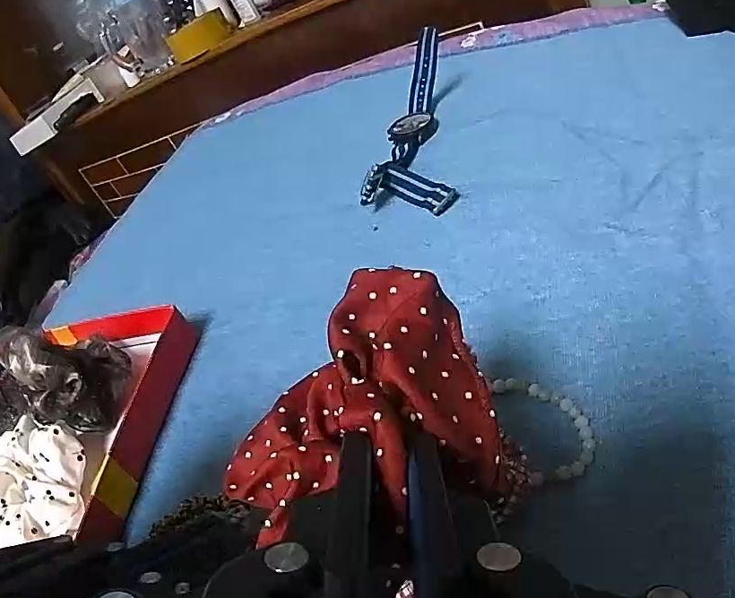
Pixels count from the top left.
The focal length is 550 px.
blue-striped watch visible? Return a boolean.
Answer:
True
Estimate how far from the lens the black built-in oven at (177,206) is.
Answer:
There isn't a black built-in oven in this view.
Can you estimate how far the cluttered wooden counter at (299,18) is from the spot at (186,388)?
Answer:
Approximately 61.4 centimeters
